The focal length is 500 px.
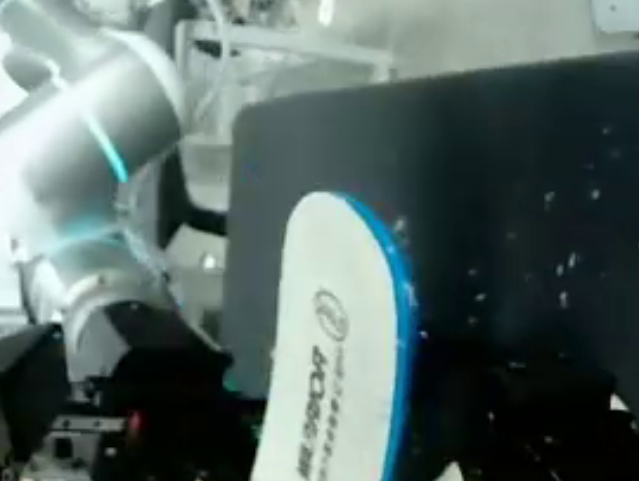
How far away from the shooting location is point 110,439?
23.0 centimetres

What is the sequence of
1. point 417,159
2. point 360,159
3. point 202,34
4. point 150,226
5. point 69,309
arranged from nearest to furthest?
point 69,309, point 417,159, point 360,159, point 202,34, point 150,226

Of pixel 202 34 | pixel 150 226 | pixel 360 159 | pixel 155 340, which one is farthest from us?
pixel 150 226

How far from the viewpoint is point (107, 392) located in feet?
0.70

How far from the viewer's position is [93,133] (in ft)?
1.03

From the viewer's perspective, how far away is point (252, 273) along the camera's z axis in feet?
2.12

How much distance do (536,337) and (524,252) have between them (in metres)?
0.05

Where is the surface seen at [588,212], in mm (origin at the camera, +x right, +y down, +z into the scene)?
(143, -9, 238)

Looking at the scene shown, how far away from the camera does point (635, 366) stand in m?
0.21

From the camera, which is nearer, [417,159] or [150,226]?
[417,159]

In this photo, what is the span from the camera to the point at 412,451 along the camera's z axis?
1.188 ft

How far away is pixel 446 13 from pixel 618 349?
1.31 metres

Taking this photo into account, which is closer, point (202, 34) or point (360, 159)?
point (360, 159)

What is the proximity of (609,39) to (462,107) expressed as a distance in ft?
2.71

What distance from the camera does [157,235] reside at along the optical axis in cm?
129.2

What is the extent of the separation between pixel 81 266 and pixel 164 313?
7.2 cm

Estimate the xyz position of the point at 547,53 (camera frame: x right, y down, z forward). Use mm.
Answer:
(548, -404, 1024)

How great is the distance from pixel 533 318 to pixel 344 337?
0.18 metres

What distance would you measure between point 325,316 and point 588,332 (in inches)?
6.84

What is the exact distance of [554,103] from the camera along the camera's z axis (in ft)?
0.82

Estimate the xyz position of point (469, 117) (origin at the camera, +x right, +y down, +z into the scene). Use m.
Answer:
(0.100, -0.077, 0.311)

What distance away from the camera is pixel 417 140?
360 millimetres

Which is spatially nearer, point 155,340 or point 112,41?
point 155,340
